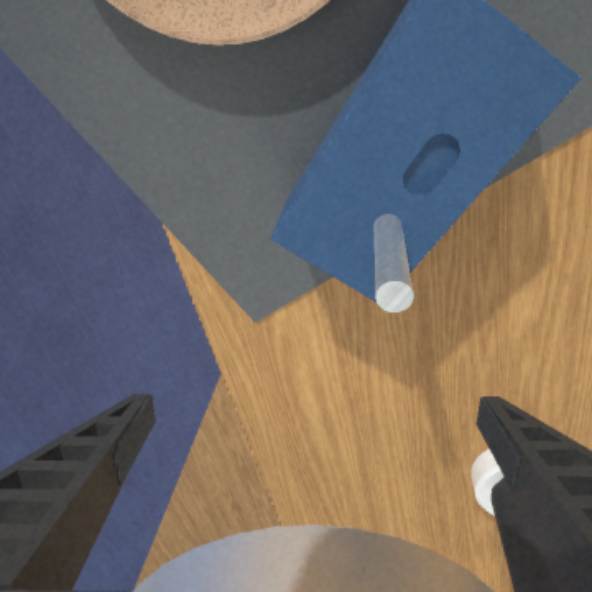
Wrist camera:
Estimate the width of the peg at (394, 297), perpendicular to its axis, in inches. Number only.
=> 0.6
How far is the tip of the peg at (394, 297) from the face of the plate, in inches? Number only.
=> 2.6
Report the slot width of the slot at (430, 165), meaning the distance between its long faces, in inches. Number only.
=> 0.7
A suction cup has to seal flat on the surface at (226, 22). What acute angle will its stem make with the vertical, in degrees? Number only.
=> 37
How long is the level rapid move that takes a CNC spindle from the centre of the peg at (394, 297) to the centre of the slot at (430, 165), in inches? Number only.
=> 1.4
